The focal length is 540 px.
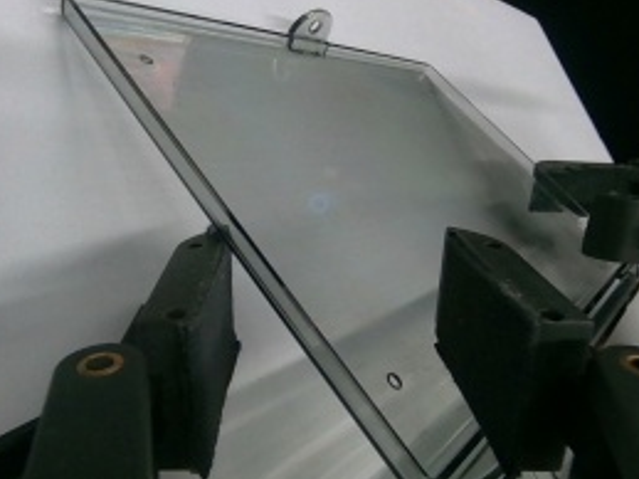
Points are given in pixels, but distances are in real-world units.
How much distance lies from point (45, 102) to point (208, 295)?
6.6 cm

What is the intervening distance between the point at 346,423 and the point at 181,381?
79mm

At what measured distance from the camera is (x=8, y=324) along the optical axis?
0.287ft

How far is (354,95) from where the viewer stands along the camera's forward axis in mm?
203

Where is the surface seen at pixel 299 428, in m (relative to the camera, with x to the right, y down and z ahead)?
(-0.005, 0.043, 0.123)

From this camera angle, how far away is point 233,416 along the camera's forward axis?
11.1 centimetres

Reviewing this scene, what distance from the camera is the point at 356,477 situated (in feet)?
0.42

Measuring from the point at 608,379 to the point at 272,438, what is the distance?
2.90 inches

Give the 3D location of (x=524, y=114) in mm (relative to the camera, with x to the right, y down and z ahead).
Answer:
(131, -80, 351)

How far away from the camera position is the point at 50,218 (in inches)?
3.94

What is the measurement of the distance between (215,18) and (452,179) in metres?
0.12

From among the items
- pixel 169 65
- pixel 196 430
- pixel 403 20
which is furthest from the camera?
pixel 403 20

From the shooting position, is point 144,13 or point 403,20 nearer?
point 144,13

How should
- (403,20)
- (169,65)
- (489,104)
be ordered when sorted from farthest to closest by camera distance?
(489,104) > (403,20) > (169,65)

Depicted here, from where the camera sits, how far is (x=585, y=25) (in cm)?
96.0

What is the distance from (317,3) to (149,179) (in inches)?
5.05

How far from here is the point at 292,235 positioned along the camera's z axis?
0.15 metres

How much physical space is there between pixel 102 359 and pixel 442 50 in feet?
0.91

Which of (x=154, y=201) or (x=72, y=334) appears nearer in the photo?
(x=72, y=334)

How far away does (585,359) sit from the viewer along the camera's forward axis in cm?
6.8

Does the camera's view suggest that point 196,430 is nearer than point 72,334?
Yes

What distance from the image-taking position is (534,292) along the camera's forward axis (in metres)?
0.07

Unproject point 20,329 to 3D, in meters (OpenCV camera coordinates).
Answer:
(-0.051, 0.015, 0.089)
